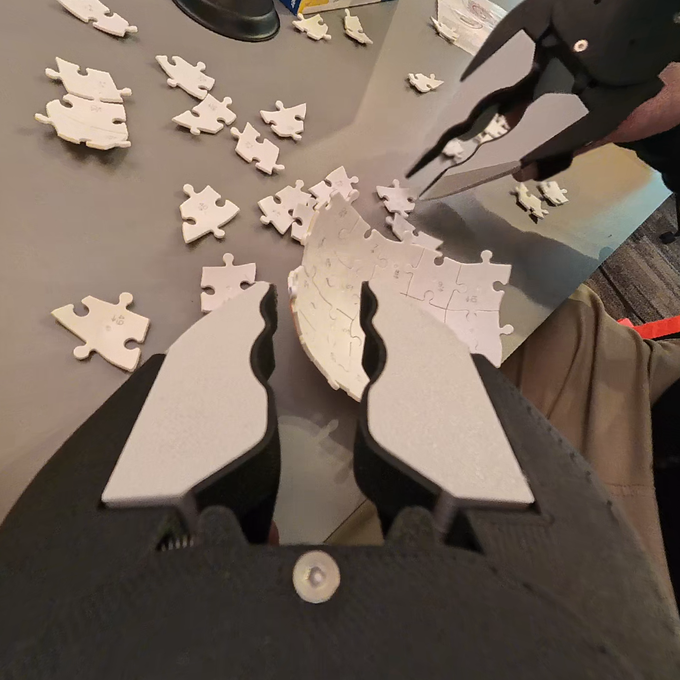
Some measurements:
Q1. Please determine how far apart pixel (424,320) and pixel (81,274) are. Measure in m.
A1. About 0.154 metres, straight-line.

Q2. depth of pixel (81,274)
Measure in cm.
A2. Maybe 16.3 centimetres.

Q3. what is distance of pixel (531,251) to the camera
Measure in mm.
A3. I'd estimate 325 millimetres.

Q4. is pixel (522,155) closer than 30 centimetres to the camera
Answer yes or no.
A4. Yes

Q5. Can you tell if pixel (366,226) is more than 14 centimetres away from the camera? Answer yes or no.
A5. Yes

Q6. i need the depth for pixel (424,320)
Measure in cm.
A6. It's 10.6 centimetres away.

